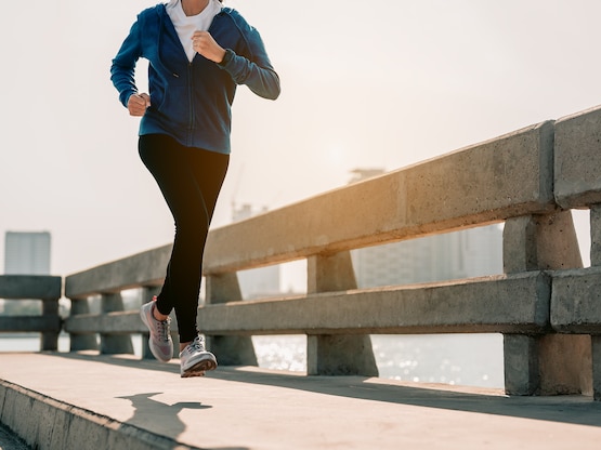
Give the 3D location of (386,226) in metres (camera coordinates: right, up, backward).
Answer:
(0.45, -0.01, -4.65)

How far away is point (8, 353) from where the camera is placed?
35.9 ft

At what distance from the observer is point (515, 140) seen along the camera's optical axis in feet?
12.2

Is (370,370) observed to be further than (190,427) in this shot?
Yes

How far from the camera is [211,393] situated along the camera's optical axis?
12.3 feet

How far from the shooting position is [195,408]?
9.83ft

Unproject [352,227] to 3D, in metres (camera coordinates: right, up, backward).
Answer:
(0.30, -0.02, -5.05)

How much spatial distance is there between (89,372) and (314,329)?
4.91 feet

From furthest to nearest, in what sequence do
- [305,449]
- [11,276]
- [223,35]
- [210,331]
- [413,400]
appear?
[11,276]
[210,331]
[223,35]
[413,400]
[305,449]

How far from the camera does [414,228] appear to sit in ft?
14.3

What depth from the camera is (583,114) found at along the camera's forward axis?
3368 mm

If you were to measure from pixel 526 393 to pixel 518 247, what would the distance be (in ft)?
1.99

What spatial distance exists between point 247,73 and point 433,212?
3.63 ft

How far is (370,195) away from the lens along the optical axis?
486cm

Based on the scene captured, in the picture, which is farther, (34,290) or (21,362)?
(34,290)

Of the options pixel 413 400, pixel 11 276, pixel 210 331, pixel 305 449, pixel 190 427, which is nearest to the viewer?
pixel 305 449

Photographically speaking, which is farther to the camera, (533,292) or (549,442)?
(533,292)

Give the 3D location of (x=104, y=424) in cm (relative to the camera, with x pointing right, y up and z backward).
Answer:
(-57, -58, -256)

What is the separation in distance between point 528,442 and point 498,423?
0.41 m

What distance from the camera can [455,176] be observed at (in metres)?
4.09

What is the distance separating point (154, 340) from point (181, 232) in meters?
0.75

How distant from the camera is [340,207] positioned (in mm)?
5212

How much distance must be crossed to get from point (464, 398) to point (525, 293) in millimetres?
491
